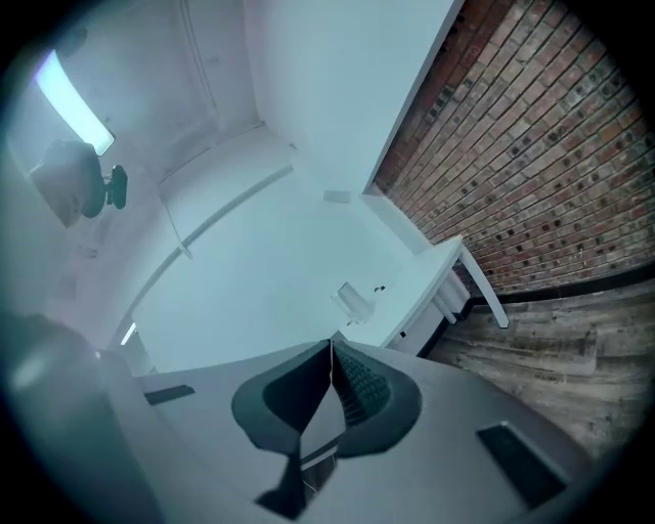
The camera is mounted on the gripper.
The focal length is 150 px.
Input: Give the depth of the spot located at [353, 302] relative to the camera. Use millimeters.
Output: 761mm
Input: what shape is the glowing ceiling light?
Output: a long rectangle
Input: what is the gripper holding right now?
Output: it doesn't look like it's holding anything.
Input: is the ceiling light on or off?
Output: the ceiling light is on.
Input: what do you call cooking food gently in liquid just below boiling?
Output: simmering
Input: Find which of the point at [448, 170] and the point at [268, 231] lies farther from the camera.
Output: the point at [268, 231]
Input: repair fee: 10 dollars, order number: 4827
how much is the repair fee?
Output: 10 dollars
Input: Give me the direct distance from the spot located at [353, 302] to the point at [308, 254]. Use millimeters.
Output: 501mm
Input: Which of these two is further from the camera: the point at [241, 170], the point at [221, 313]?
Output: the point at [241, 170]
